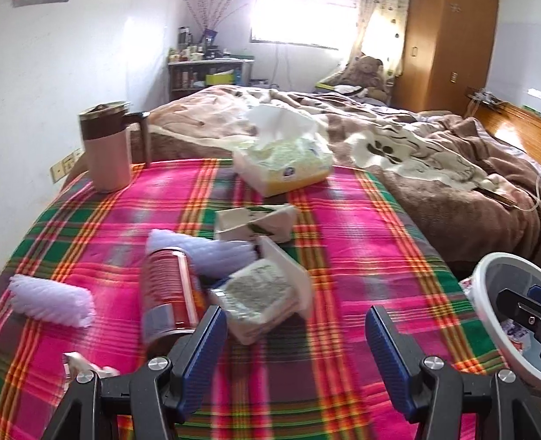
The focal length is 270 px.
Q: Report the depth value at the spot at (82, 155). Answer in a sentence.
A: As far as I can tell, the spot at (82, 155) is 24.5 inches from the camera.
Q: What's the distance from my viewpoint to the spot at (388, 188)? Answer in a sentence.
A: From where the picture was taken, the spot at (388, 188) is about 23.4 inches away.
Q: depth of the spot at (181, 52)
Answer in a sentence.
A: The range from the camera to the spot at (181, 52) is 80.0 inches.
Q: Is the spot at (91, 260) or is the spot at (183, 396) the farther one from the camera? Answer in a sentence.
A: Between the spot at (91, 260) and the spot at (183, 396), the object deeper in the scene is the spot at (91, 260).
Q: Do you think the spot at (442, 91) or the spot at (348, 227) is closer to the camera? Answer in a sentence.
A: Between the spot at (442, 91) and the spot at (348, 227), the one that comes first in depth is the spot at (348, 227).
Q: Determine the distance from the spot at (91, 260) to the spot at (82, 155). Answer in a sentence.
A: The distance of the spot at (91, 260) from the spot at (82, 155) is about 22.1 inches.
